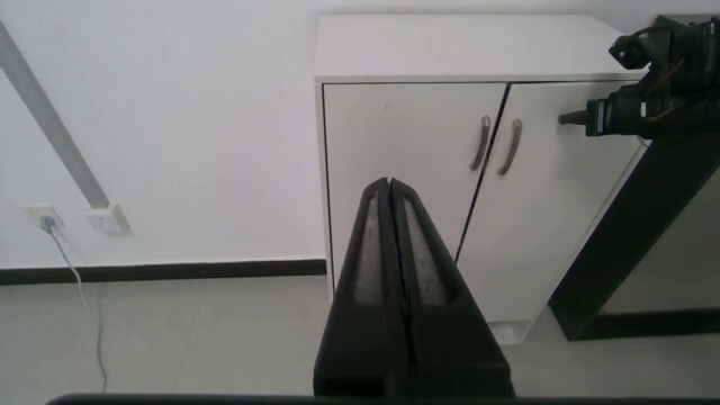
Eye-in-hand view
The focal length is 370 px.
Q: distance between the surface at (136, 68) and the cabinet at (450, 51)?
about 25.6 in
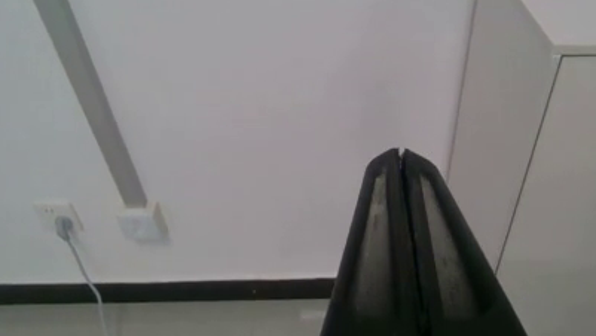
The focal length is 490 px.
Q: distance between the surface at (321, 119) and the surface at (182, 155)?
about 10.7 in
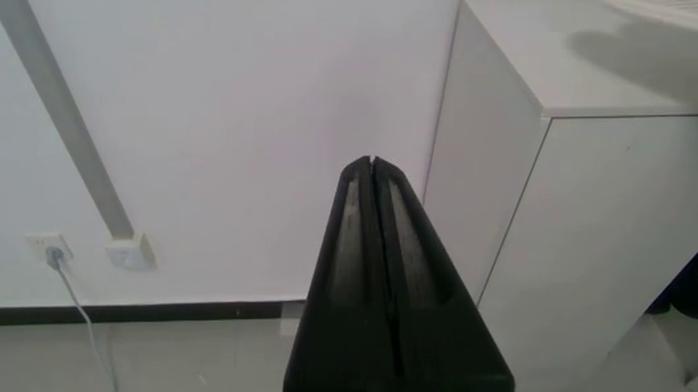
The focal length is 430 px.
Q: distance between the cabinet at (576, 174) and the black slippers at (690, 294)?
about 22.8 in
